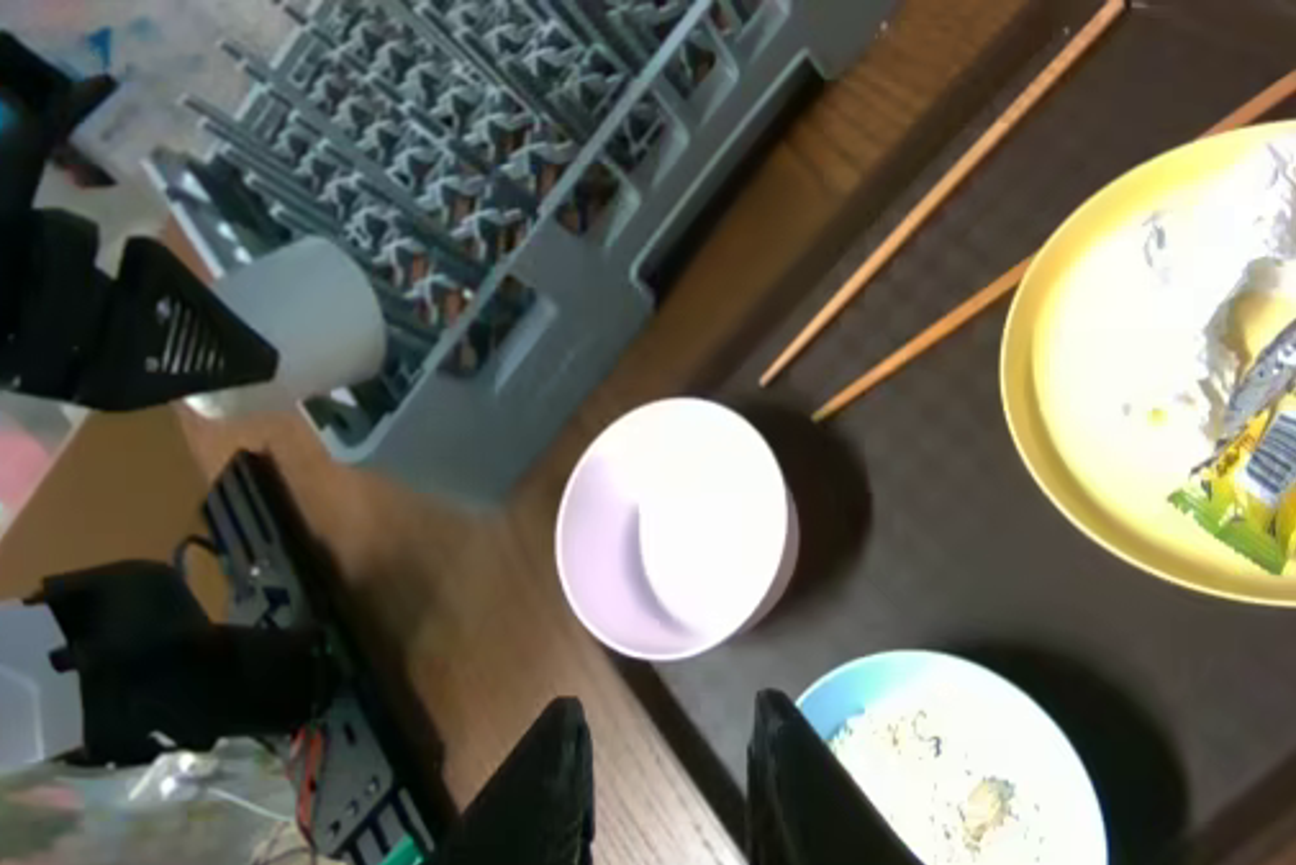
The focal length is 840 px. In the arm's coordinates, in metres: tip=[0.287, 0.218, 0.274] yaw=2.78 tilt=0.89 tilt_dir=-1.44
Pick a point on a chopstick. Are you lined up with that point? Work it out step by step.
Chopstick: pixel (1289, 85)
Spot straight below the gripper: (1009, 748)
Error right in the image ≈ 0.136 m
Error up in the image ≈ 0.253 m
Image right, in the arm's axes = (cos(yaw), sin(yaw)) = (cos(2.78), sin(2.78)) = (-0.935, 0.354)
Image up, in the arm's axes = (-sin(yaw), cos(yaw)) = (-0.354, -0.935)
Move = error right × image right + error up × image up = 0.136 × (-0.935, 0.354) + 0.253 × (-0.354, -0.935) = (-0.217, -0.188) m
New position = tip + move = (0.287, 0.218) + (-0.217, -0.188) = (0.070, 0.030) m
Length of the move = √((-0.217)² + (-0.188)²) = 0.287 m
Lined up (within 0.02 m)? 0.287 ≥ 0.02, so no
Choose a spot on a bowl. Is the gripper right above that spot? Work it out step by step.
Bowl: pixel (678, 512)
Spot straight below the gripper: (1009, 748)
Error right in the image ≈ -0.144 m
Error up in the image ≈ 0.111 m
Image right, in the arm's axes = (cos(yaw), sin(yaw)) = (cos(2.78), sin(2.78)) = (-0.935, 0.354)
Image up, in the arm's axes = (-sin(yaw), cos(yaw)) = (-0.354, -0.935)
Move = error right × image right + error up × image up = -0.144 × (-0.935, 0.354) + 0.111 × (-0.354, -0.935) = (0.095, -0.155) m
New position = tip + move = (0.287, 0.218) + (0.095, -0.155) = (0.382, 0.063) m
Length of the move = √(0.095² + (-0.155)²) = 0.182 m
Lined up (within 0.02 m)? 0.182 ≥ 0.02, so no
